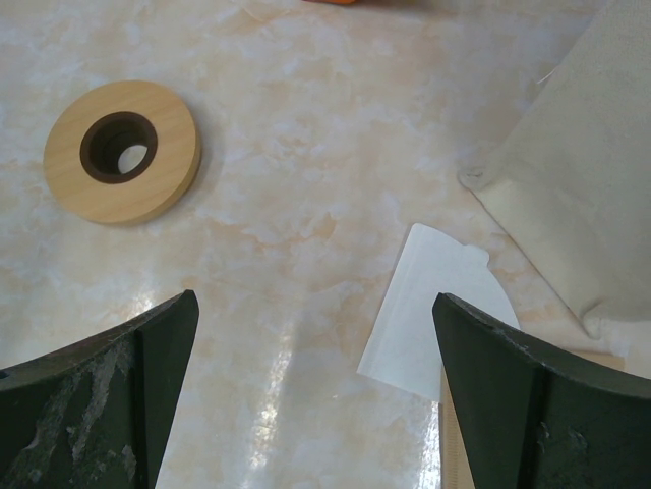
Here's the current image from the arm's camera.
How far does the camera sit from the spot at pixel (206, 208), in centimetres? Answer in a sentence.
The distance between the lens and the spot at pixel (206, 208) is 31.4 centimetres.
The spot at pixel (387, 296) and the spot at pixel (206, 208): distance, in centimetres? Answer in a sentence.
A string stretched from the spot at pixel (387, 296) to the spot at pixel (206, 208) would measure 15.5 centimetres.
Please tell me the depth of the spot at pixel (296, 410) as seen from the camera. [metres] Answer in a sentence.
The range from the camera to the spot at pixel (296, 410) is 0.275 metres.
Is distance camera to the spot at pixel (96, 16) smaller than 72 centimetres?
Yes
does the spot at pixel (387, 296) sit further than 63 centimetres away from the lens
No
